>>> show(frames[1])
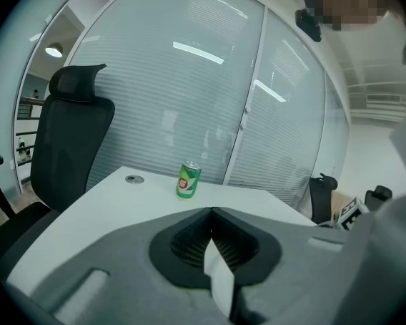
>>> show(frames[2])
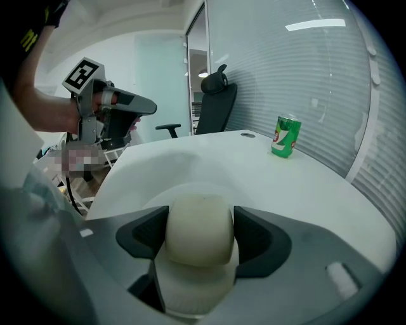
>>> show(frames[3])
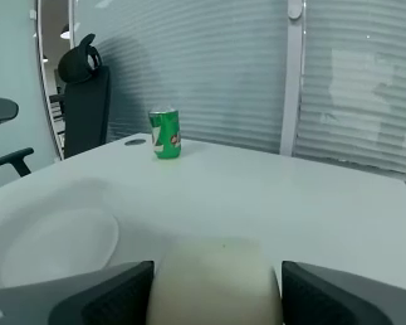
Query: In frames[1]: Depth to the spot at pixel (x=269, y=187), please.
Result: 72.8 centimetres
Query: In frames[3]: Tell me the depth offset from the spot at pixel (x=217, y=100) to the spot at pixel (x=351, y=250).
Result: -38.2 centimetres
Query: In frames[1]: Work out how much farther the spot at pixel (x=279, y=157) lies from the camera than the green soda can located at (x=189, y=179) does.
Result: 35.0 centimetres
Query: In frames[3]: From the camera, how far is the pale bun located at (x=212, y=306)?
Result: 5.9 centimetres
